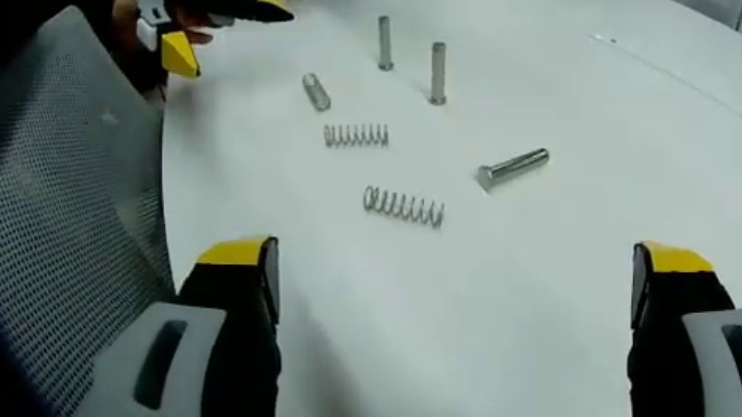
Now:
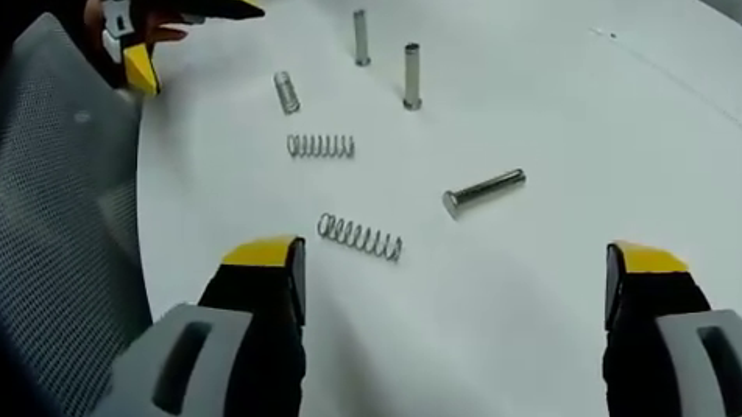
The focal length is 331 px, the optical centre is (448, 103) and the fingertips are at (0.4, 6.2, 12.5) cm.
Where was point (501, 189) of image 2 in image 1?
[529, 166]
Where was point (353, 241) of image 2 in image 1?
[398, 211]
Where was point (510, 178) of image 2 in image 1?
[536, 157]
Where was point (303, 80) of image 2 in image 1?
[330, 82]
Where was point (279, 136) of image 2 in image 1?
[313, 129]
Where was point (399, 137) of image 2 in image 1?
[428, 128]
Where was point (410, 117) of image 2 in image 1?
[436, 111]
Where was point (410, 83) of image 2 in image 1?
[436, 79]
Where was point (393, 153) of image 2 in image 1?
[425, 140]
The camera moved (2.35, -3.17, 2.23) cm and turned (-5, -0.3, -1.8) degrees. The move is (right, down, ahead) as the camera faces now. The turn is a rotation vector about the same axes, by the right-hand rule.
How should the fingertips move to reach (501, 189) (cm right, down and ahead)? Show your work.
Match in image 1: (529, 166)
Lens distortion: small
Corrected for the turn = (529, 166) rotated by (5, 0.3, 1.8) degrees = (528, 139)
Shift in y = 139 − 189 = -50 px
Pixels from centre = 139 − 103 = 36 px
Depth = (focal length × move down − pixels from centre × move ahead) / shift = (331 × (-3.17) − 36 × 2.23) / (-50) = (-1049.27 − 80.28) / (-50) = -1129.55 / (-50) = 22.6 cm
Right of the camera ≈ 3.8 cm
Down from the camera ≈ 6.0 cm
Offset = (right, down, depth) − fingertips = (3.8, 6.0, 22.6) − (0.4, 6.2, 12.5) = (3.4, -0.2, 10.1) cm
Would the fingertips close on that exact spot? no
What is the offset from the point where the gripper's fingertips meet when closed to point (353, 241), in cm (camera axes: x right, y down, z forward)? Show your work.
Match in image 1: (398, 211)
Lens distortion: too large to triangulate
Depth by eye ≈ 18.5 cm
Right of the camera ≈ -5.9 cm
Down from the camera ≈ 8.5 cm
Offset = (right, down, depth) − fingertips = (-5.9, 8.5, 18.5) − (0.4, 6.2, 12.5) = (-6.3, 2.3, 6.0) cm
Would the fingertips close on that exact spot? no
